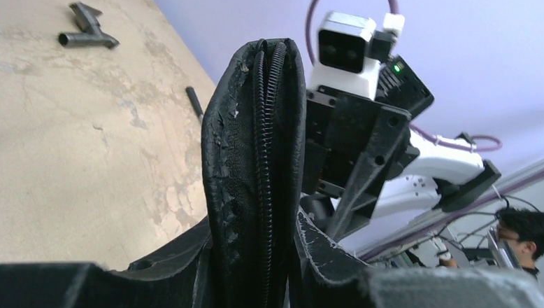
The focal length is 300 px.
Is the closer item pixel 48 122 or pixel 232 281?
pixel 232 281

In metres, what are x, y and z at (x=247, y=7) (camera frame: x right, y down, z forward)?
(-0.063, -0.371, 0.762)

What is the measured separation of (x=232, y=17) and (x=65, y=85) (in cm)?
48.4

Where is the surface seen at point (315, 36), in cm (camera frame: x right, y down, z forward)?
(10.7, -28.6, 73.0)

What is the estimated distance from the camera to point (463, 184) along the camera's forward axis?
0.49 meters

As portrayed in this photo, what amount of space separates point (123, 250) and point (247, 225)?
1.065ft

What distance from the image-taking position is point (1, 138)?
1.021ft

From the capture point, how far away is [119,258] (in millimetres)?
340

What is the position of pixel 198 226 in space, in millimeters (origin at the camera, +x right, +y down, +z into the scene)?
(-25, 25, 104)

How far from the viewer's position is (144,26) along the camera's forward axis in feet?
2.23

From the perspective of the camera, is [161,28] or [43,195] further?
[161,28]

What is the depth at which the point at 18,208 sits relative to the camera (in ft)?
0.95

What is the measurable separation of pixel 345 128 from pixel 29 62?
407 mm

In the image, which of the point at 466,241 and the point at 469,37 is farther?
the point at 466,241

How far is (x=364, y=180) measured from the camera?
0.22m

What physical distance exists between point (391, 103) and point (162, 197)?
33.5 centimetres

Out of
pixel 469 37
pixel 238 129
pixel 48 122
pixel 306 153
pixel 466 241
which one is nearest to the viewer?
pixel 238 129

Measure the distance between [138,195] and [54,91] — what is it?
0.566ft

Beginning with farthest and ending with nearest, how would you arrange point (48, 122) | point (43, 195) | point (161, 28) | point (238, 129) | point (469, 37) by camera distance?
1. point (161, 28)
2. point (469, 37)
3. point (48, 122)
4. point (43, 195)
5. point (238, 129)

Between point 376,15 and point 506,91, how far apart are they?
337 mm

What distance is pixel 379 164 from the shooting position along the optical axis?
230mm

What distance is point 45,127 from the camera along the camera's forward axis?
35.7cm

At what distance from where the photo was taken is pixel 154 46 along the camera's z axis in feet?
2.17
